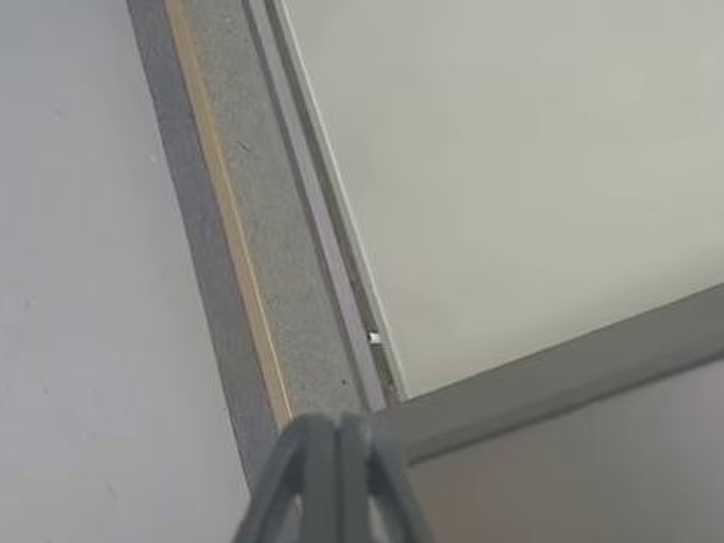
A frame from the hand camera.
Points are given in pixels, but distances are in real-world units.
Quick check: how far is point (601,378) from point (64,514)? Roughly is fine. Somewhere around 0.82m.
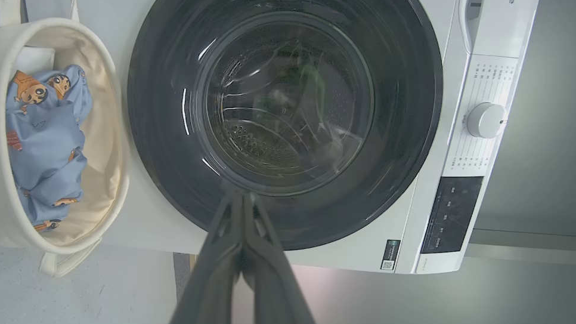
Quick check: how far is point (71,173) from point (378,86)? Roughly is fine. Somewhere around 0.46m.
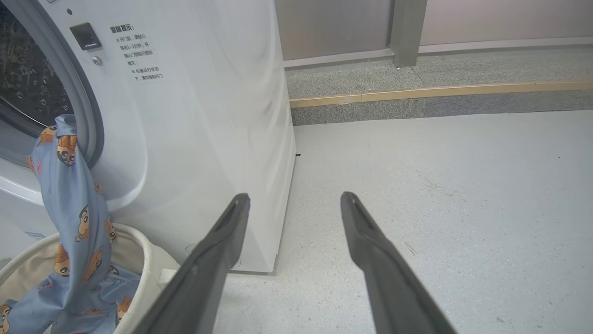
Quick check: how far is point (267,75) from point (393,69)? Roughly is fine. Somewhere around 0.75m.
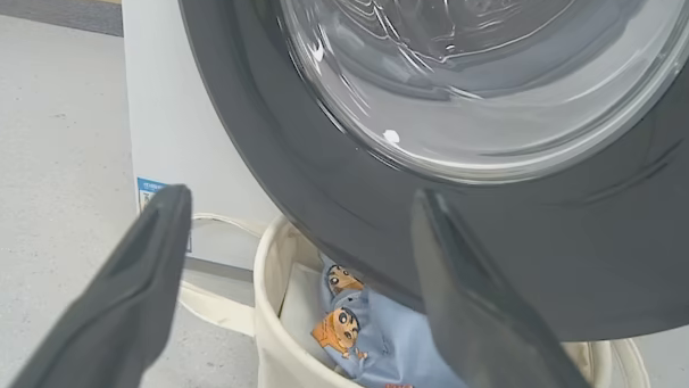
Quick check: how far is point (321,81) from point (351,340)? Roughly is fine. Somewhere around 0.24m.
